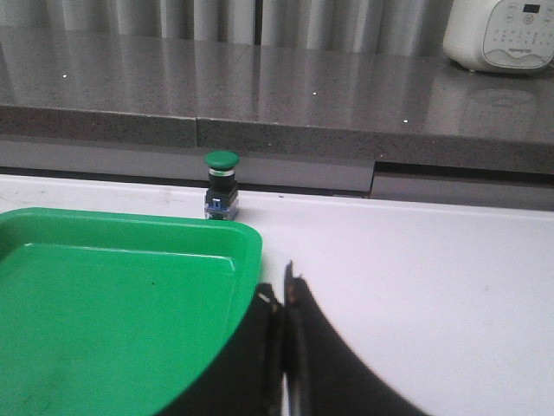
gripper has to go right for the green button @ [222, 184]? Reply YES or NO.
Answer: NO
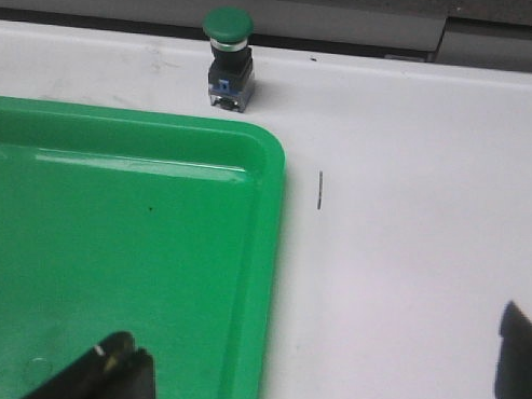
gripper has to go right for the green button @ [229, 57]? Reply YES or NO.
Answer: NO
